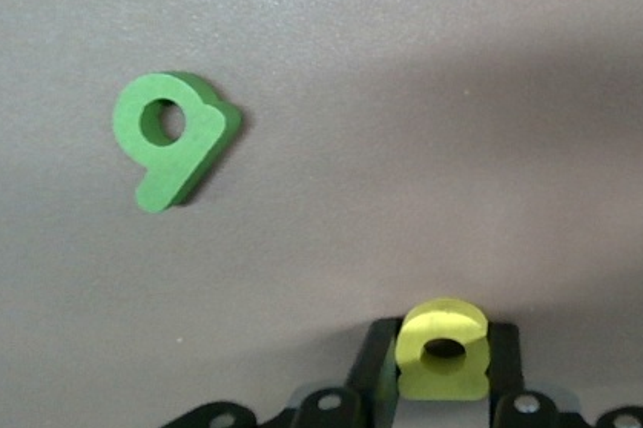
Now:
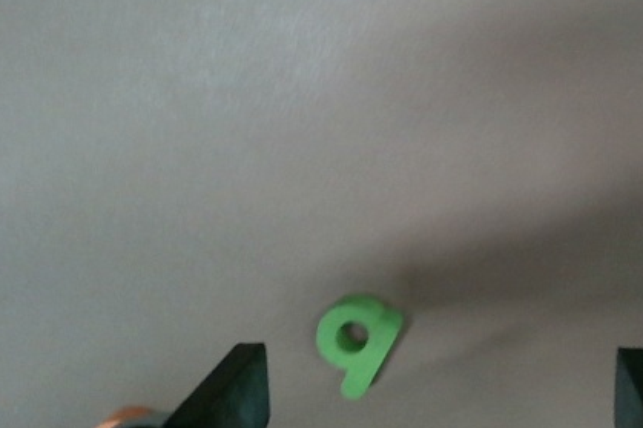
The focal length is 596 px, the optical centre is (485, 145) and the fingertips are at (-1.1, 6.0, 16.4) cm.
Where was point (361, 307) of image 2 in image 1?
[183, 82]
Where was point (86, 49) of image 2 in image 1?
out of view
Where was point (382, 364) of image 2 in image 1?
[198, 172]
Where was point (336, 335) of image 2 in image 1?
[142, 114]
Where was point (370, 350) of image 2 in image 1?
[184, 146]
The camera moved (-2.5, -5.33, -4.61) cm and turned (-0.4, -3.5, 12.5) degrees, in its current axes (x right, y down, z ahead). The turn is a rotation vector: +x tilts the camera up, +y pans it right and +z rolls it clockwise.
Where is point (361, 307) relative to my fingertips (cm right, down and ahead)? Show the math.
In image 1: (183, 82)
Lens distortion: small
Corrected for the turn = (183, 82) rotated by (0.4, 3.5, -12.5) degrees = (220, 141)
Disparity in y = 141 - 307 = -166 px
Pixels from centre = 141 - 145 = -4 px
Depth = (focal length * move down - pixels from centre * move ahead) / disparity = (596 * (-5.33) - (-4) * (-4.61)) / (-166) = (-3176.68 - 18.44) / (-166) = -3195.12 / (-166) = 19.2 cm
Right of the camera = (x - centre x) * depth / focal length = (361 - 485) * 19.2 / 596 = -4.0 cm
Down from the camera = (y - centre y) * depth / focal length = (307 - 145) * 19.2 / 596 = 5.2 cm
From the fingertips = (right, down, depth) - fingertips = (-4.0, 5.2, 19.2) - (-1.1, 6.0, 16.4) = (-2.9, -0.8, 2.8) cm
Would the fingertips close on that exact spot? no
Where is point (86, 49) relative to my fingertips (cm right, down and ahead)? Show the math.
In image 1: out of view, so can't triangulate
Depth ~ 18.6 cm
Right of the camera = (x - centre x) * depth / focal length = (86 - 485) * 18.6 / 596 = -12.5 cm
Down from the camera = (y - centre y) * depth / focal length = (49 - 145) * 18.6 / 596 = -3.0 cm
From the fingertips = (right, down, depth) - fingertips = (-12.5, -3.0, 18.6) - (-1.1, 6.0, 16.4) = (-11.4, -9.0, 2.2) cm
Would the fingertips close on that exact spot? no
